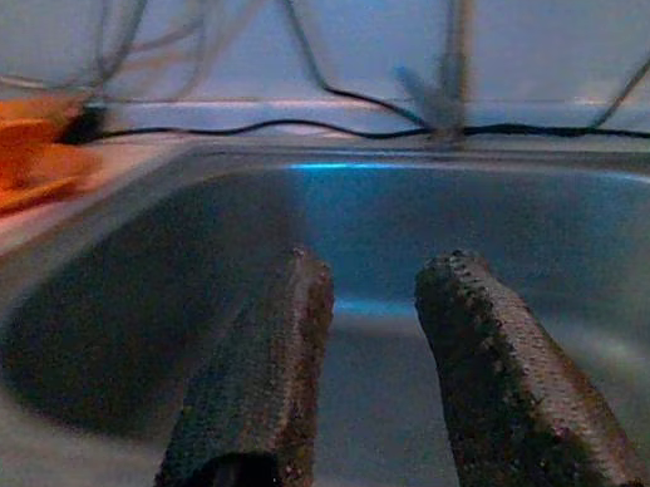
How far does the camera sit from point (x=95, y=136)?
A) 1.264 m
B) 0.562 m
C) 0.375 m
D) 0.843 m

B

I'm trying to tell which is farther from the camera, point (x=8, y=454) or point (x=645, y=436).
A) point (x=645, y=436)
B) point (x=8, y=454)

A

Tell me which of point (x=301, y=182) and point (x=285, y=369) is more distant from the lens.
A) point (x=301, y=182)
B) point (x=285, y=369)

A

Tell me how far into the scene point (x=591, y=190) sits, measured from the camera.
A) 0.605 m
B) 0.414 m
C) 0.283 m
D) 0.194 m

B

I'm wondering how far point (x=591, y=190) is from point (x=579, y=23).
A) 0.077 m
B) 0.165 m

B

